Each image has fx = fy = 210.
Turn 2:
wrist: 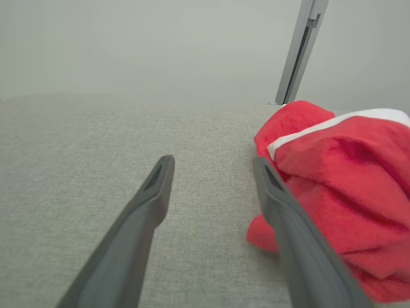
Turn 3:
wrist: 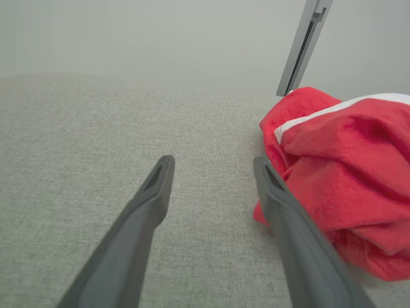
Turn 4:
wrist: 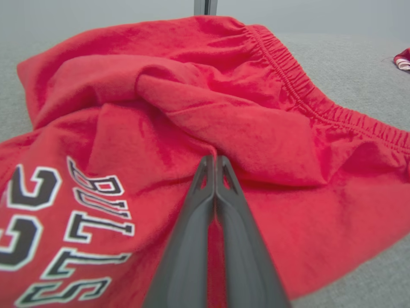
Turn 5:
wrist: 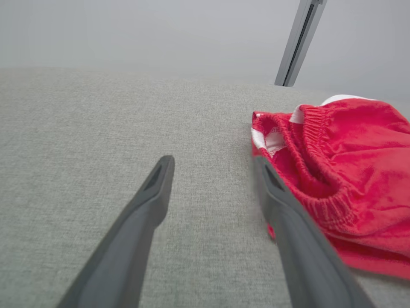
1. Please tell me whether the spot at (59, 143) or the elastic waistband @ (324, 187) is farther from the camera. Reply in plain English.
The spot at (59, 143) is farther.
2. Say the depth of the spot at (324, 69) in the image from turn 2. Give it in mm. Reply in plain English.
605 millimeters.
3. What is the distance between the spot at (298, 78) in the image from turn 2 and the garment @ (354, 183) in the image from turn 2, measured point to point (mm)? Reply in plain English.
Around 631 millimeters.
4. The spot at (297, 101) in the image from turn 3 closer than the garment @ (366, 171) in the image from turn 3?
no
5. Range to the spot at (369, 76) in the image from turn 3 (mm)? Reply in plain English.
I'd estimate 608 millimeters.
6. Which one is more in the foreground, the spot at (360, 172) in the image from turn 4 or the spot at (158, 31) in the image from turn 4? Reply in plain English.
The spot at (360, 172) in the image from turn 4, by the look of it.
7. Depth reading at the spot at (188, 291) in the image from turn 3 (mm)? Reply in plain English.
That's 127 millimeters.
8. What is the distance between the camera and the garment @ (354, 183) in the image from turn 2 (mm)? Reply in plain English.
About 100 millimeters.
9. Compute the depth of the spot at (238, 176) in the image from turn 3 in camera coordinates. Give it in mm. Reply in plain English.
197 millimeters from the camera.
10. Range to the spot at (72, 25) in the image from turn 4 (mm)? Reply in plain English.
Its depth is about 526 millimeters.
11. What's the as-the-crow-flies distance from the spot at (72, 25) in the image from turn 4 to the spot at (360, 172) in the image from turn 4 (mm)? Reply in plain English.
Roughly 679 millimeters in a straight line.
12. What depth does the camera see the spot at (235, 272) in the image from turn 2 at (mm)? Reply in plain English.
146 millimeters.
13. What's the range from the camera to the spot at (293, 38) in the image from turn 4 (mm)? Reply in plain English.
I'd say 292 millimeters.
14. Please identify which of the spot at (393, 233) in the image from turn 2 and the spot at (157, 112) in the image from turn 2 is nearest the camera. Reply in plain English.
The spot at (393, 233) in the image from turn 2 is closest.
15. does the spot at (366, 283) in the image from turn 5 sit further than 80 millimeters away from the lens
yes
